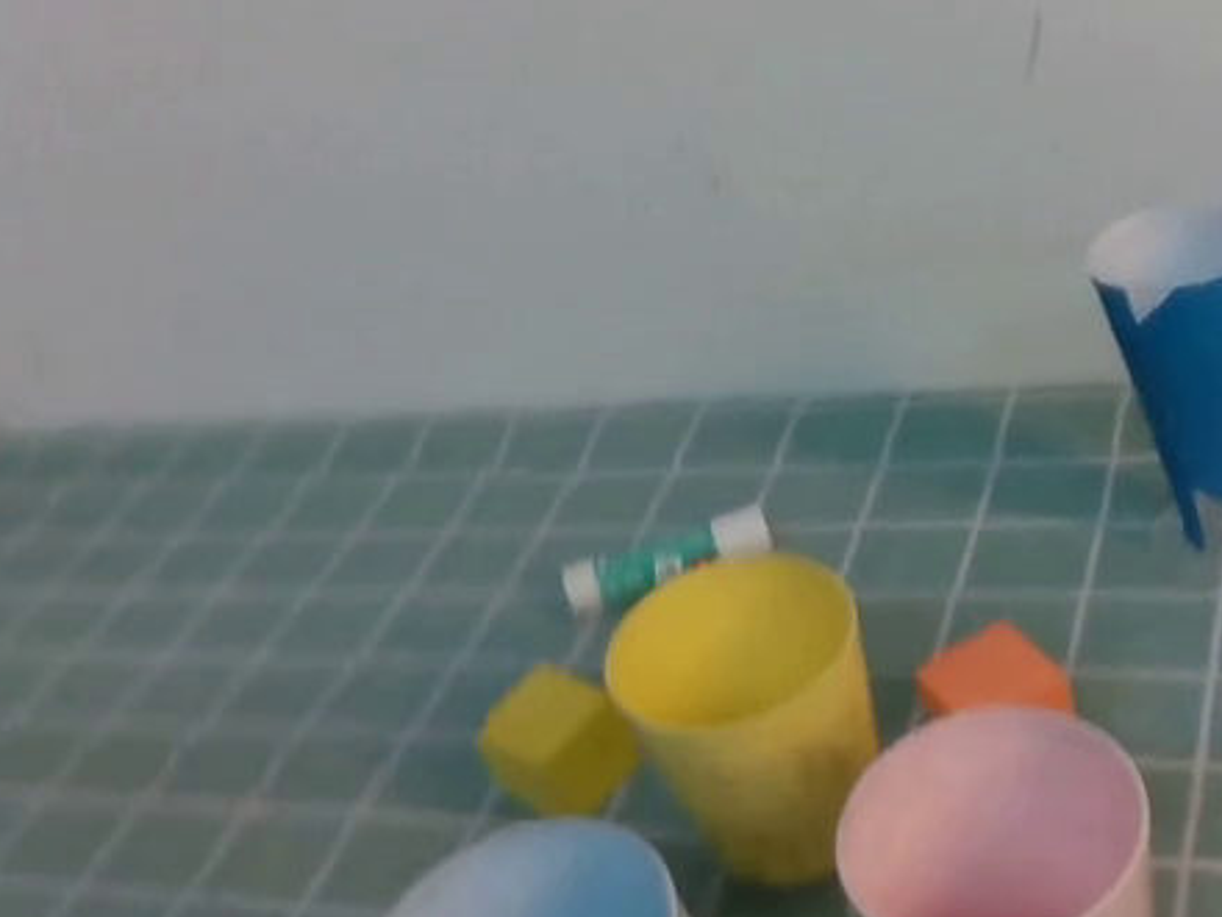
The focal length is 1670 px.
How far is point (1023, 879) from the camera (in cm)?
47.0
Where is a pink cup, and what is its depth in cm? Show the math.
Pixel: (995, 851)
Endpoints: (840, 862), (1148, 862)
Apparent size = 1148 - 840 = 308 px
Actual size: about 7.9 cm
Distance = focal length * actual size / apparent size = 1670 * 7.9 / 308 = 42.8 cm
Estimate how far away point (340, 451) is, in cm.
81.4
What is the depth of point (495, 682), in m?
0.647
